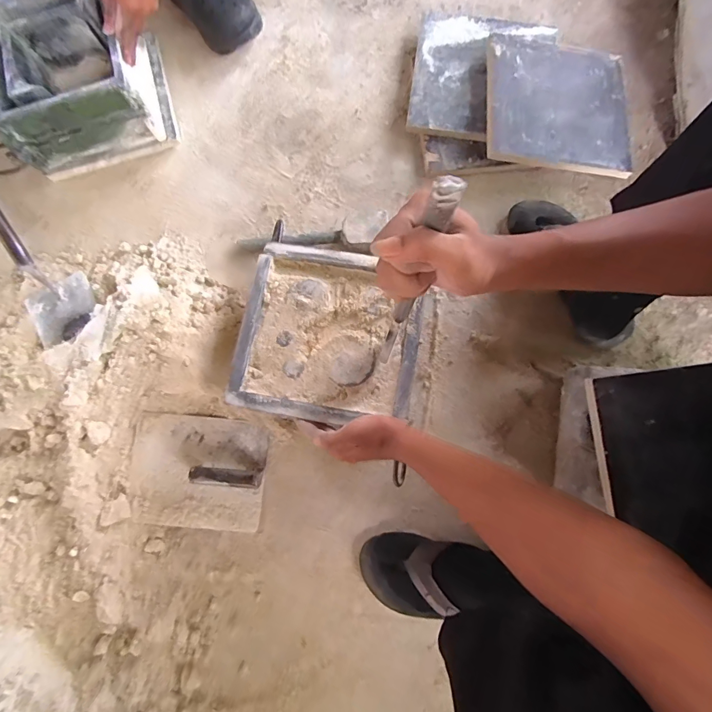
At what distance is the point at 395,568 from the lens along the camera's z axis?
0.574 m

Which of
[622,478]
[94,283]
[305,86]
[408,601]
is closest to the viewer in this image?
[622,478]

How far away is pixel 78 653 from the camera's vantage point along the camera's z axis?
0.571m

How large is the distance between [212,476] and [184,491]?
76 millimetres

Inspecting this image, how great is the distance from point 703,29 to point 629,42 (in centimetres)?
11.7

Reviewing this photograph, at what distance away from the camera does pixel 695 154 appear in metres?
0.458

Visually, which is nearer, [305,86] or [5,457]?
[5,457]

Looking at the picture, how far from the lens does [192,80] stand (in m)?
0.744

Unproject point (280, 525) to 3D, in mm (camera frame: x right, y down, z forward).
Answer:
(-116, 260, 617)

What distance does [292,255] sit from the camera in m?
0.574

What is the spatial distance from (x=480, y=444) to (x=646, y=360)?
289mm

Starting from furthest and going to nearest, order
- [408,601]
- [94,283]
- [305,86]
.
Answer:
[305,86], [94,283], [408,601]

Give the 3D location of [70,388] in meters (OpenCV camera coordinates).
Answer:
(-0.421, 0.048, 0.593)

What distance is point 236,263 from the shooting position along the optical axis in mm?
680

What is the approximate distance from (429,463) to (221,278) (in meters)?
0.476

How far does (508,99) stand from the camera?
67.0 centimetres

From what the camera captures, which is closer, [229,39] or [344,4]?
[229,39]

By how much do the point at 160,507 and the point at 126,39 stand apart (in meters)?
0.713

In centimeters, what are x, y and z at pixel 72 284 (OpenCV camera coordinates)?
(-47.2, -11.9, 66.9)

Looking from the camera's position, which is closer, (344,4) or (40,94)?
(40,94)

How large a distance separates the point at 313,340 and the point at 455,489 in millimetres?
279

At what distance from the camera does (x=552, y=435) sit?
0.610 metres

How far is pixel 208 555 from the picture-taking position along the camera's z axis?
2.003ft
